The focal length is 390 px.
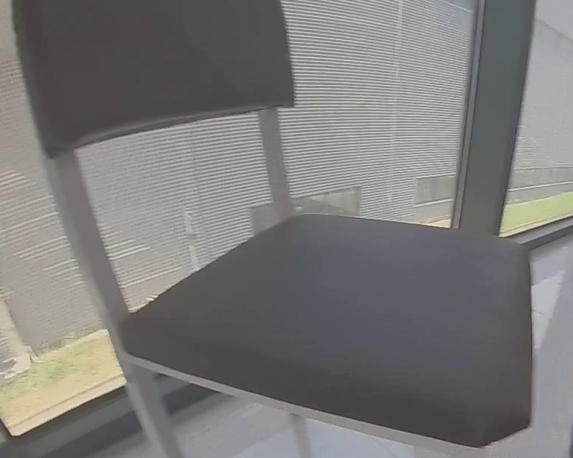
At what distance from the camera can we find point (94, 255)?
14.40 inches

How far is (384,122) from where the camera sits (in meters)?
1.079

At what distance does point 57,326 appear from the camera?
0.730 meters

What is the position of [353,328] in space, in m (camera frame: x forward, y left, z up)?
(0.292, -0.051, -0.076)

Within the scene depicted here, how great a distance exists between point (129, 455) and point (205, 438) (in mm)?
165

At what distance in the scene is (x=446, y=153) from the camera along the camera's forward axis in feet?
4.084

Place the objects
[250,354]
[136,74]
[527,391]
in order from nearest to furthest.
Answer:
[527,391], [250,354], [136,74]

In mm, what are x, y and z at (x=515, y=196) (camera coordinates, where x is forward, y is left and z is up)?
(1543, -979, 193)

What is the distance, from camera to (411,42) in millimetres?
1057

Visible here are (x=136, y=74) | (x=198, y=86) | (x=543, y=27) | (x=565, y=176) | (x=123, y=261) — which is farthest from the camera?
(x=565, y=176)

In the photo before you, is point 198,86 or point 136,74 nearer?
point 136,74

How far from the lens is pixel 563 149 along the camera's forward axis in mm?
1695

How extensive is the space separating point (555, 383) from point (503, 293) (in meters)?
0.700

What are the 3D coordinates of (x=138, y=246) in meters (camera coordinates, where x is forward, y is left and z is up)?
(0.794, 0.297, -0.023)

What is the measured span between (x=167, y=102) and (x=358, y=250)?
0.257m

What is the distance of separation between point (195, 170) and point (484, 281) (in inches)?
25.09

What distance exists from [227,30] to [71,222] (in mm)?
278

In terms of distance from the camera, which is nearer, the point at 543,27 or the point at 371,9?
the point at 371,9

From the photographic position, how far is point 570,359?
83.3cm

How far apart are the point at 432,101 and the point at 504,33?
12.30 inches

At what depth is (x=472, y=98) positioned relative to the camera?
119.4 cm

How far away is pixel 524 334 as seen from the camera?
0.860ft

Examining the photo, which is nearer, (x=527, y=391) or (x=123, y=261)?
(x=527, y=391)
